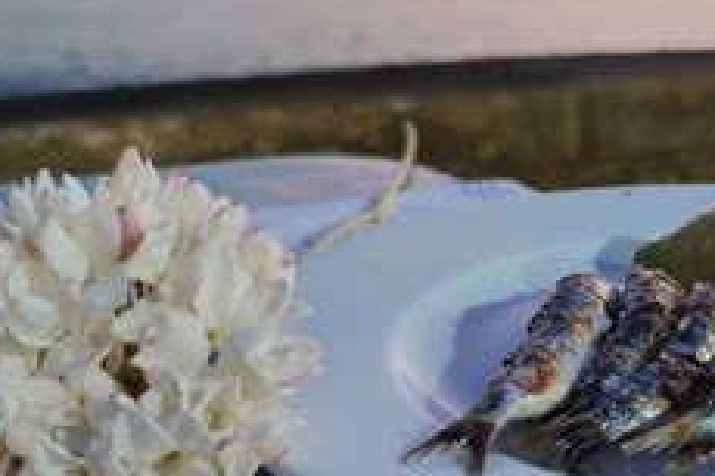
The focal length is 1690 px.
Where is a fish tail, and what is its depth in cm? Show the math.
Location: (464, 440)
Edge pixels: (405, 455), (495, 434)
Apparent size = sqrt((495 - 405)^2 + (455 - 434)^2) = 92 px
True size: about 2.0 cm
Distance from the camera = focal length * true size / apparent size = 1690 * 2.0 / 92 = 36.7 cm
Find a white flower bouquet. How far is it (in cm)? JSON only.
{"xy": [97, 390], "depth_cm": 32.7}
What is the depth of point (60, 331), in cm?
33.4
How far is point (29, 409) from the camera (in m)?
0.326
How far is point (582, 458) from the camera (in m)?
0.365
